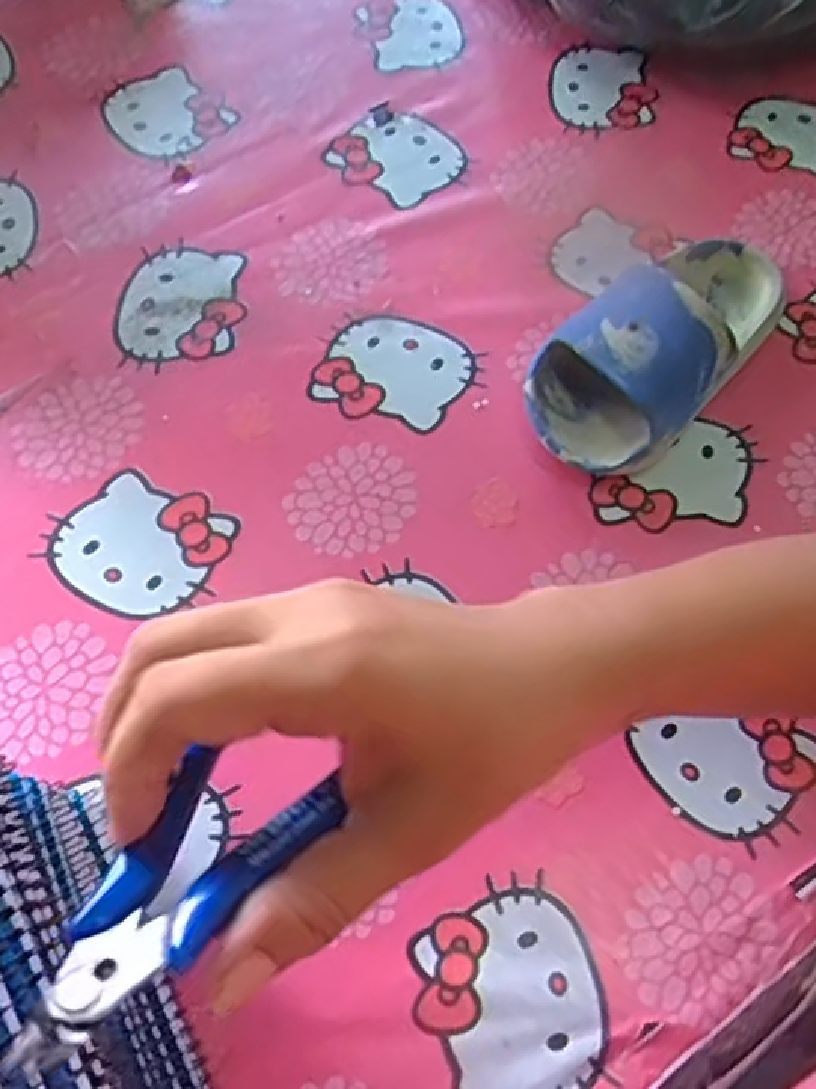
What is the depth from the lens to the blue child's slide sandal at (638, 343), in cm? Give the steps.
Edges: (757, 249), (552, 454)
Actual size across the view ≈ 15.3 cm
Size in the image = √((757 - 552)² + (454 - 249)²) = 290 px
Focal length ≈ 900 px
Distance from the camera = focal length · actual size / size in the image = 900 · 15.3 / 290 = 47.5 cm
